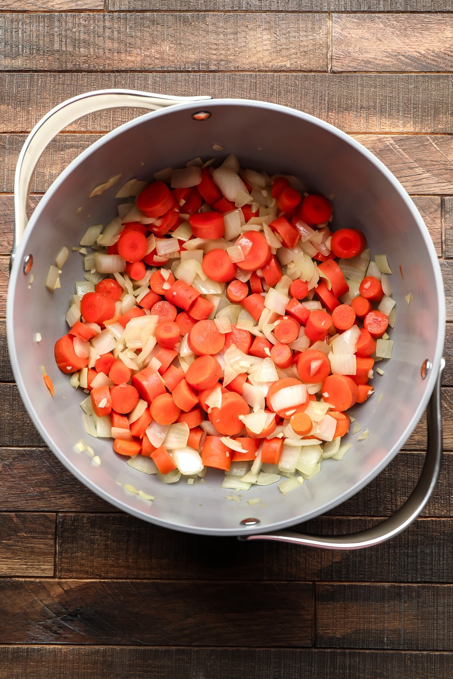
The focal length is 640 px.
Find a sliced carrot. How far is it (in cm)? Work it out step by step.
Location: (229, 414)
Endpoints: (220, 433), (238, 394)
Size in pixels = sqrt((238 - 220)^2 + (433 - 394)^2) = 43 px
Real size: about 3.0 cm
Depth = focal length * real size / size in pixels = 640 * 3.0 / 43 = 44.7 cm
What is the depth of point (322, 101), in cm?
50.5
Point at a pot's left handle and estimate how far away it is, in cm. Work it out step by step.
Location: (65, 119)
Endpoints: (15, 183), (209, 96)
Size in pixels = sqrt((209 - 15)^2 + (183 - 96)^2) = 213 px
Real size: about 12.9 cm
Depth = focal length * real size / size in pixels = 640 * 12.9 / 213 = 38.8 cm
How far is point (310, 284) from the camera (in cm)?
46.9
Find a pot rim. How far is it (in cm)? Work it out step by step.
Location: (430, 373)
Endpoints: (9, 329), (444, 305)
Size in pixels = sqrt((444 - 9)^2 + (329 - 305)^2) = 436 px
Real size: about 26.1 cm
Depth = focal length * real size / size in pixels = 640 * 26.1 / 436 = 38.3 cm
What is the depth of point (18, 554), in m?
0.50
